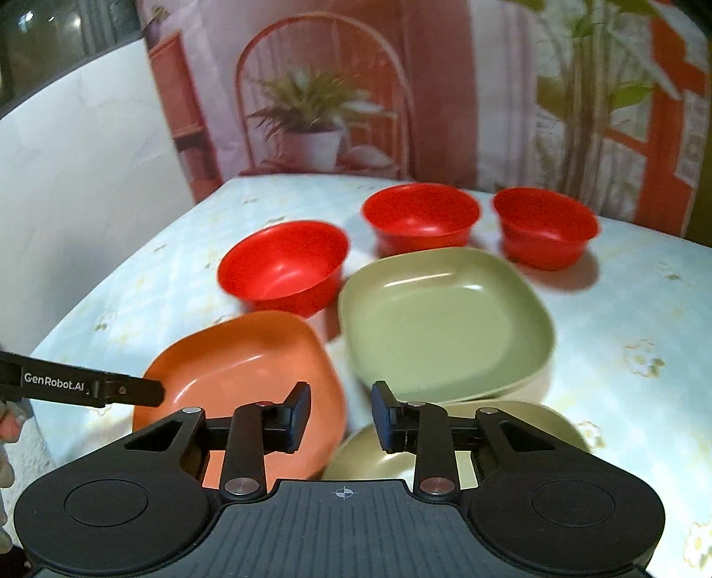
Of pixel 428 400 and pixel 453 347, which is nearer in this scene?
pixel 428 400

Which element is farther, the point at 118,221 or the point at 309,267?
the point at 118,221

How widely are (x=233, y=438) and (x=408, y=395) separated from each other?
0.163 m

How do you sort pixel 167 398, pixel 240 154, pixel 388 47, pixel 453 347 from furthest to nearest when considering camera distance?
1. pixel 240 154
2. pixel 388 47
3. pixel 453 347
4. pixel 167 398

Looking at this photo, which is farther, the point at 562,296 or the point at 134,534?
the point at 562,296

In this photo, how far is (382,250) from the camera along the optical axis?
0.353m

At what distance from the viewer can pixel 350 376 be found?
0.789ft

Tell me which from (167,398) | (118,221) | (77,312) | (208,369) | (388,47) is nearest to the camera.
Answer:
(167,398)

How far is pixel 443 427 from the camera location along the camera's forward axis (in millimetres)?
80

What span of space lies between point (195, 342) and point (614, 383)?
315 millimetres

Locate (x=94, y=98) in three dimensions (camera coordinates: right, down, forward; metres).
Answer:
(-0.789, -0.676, 0.673)

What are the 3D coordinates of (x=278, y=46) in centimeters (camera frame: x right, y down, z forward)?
(-12.3, -51.7, 49.3)

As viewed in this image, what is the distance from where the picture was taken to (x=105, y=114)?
28.90 inches

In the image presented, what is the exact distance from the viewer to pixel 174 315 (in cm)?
32.8

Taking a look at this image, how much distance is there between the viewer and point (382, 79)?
46.6cm

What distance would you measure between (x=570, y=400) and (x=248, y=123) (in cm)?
79.1

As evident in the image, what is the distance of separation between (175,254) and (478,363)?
41.3cm

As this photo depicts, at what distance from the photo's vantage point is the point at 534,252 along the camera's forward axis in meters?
0.272

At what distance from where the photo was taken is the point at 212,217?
19.95 inches

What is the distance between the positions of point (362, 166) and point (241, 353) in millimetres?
507

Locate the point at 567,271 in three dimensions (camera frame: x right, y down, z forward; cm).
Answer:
(23.1, -3.9, 28.4)

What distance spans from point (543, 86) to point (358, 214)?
0.354 meters

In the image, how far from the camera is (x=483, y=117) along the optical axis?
43.2cm
